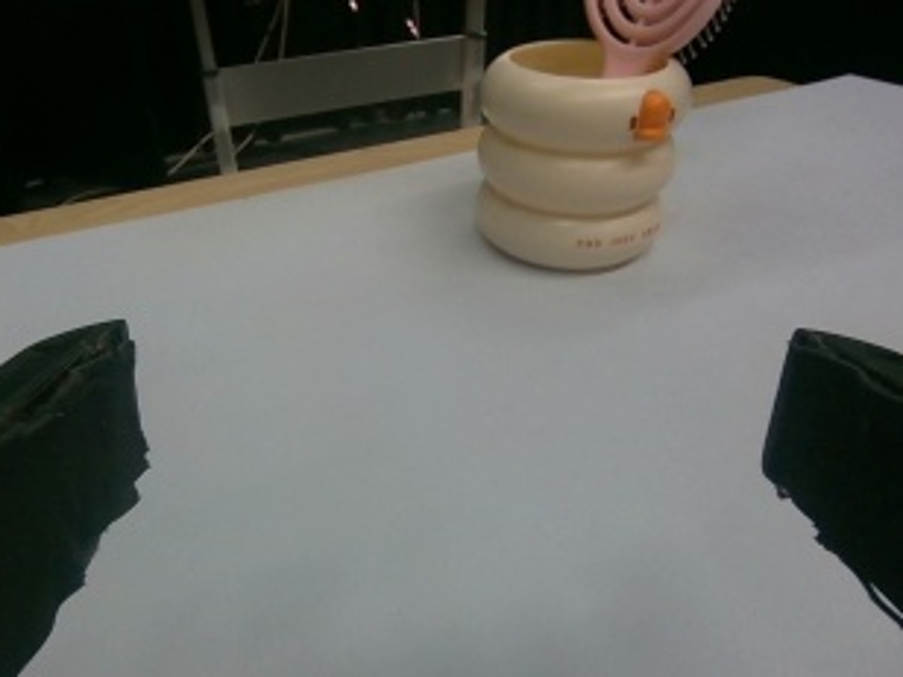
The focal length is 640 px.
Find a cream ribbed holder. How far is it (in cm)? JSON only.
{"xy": [576, 142], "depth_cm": 29.7}
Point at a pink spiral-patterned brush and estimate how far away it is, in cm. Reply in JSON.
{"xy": [658, 13], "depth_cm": 28.2}
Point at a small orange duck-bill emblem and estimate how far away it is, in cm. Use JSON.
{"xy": [649, 124], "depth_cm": 28.7}
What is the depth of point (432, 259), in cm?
35.7
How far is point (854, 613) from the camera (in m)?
0.185
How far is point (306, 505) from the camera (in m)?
0.223
